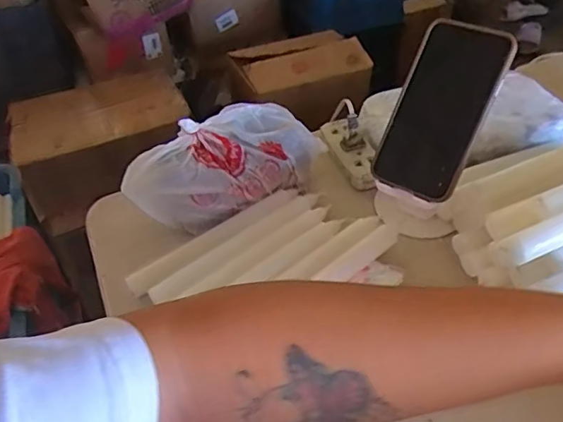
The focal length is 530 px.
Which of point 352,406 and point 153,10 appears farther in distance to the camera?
point 153,10

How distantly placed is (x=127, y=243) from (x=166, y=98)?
0.849 meters

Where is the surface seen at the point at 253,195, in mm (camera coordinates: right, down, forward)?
(-30, -17, 557)

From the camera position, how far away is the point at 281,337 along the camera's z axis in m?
0.268

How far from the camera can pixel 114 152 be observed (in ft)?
3.951

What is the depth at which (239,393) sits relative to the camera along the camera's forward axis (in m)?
0.267

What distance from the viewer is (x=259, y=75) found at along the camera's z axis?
4.942 feet

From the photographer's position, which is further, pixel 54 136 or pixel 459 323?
pixel 54 136

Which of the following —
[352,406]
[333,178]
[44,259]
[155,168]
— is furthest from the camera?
[44,259]

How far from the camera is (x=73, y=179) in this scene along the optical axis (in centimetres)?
121.1

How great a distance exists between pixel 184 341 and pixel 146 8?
4.353 ft

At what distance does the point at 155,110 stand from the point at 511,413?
3.753ft

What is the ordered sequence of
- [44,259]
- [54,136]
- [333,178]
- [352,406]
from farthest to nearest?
[54,136]
[44,259]
[333,178]
[352,406]

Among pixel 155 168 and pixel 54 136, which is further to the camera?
pixel 54 136

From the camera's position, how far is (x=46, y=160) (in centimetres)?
117.7

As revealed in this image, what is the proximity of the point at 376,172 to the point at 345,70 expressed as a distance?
1.042m

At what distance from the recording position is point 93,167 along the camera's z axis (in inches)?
47.69

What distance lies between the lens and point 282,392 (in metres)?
0.267

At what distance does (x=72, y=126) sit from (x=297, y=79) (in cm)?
62.9

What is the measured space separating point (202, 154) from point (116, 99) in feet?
2.909

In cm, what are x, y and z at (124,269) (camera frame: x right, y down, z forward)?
(-16.9, 6.3, 56.6)

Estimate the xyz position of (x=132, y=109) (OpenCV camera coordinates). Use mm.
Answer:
(-381, -261, 1343)

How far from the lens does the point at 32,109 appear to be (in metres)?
1.329
